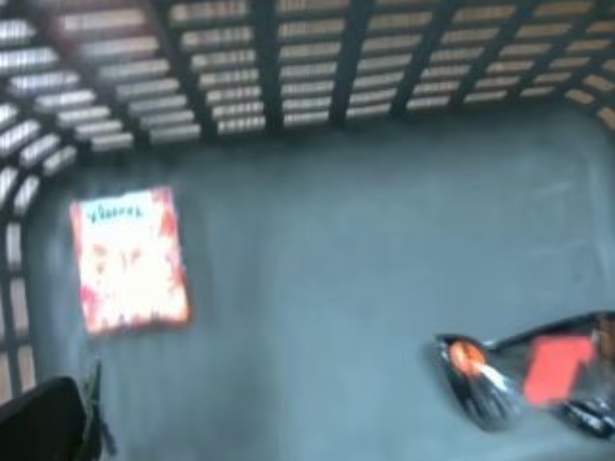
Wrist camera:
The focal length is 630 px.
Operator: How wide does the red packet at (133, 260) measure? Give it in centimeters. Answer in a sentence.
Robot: From the image, the width of the red packet at (133, 260) is estimated at 5.1 centimeters.
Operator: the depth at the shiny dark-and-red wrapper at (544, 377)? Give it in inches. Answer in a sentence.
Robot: The range from the camera to the shiny dark-and-red wrapper at (544, 377) is 15.2 inches.
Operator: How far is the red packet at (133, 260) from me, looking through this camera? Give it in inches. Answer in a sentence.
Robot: The z-distance from the camera to the red packet at (133, 260) is 12.7 inches.
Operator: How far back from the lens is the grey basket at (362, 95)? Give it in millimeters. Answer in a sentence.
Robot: Measured from the camera, the grey basket at (362, 95) is 336 millimeters away.
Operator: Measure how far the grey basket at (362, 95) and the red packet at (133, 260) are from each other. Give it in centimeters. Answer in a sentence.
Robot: In the real scene, the grey basket at (362, 95) and the red packet at (133, 260) are separated by 14.7 centimeters, point to point.
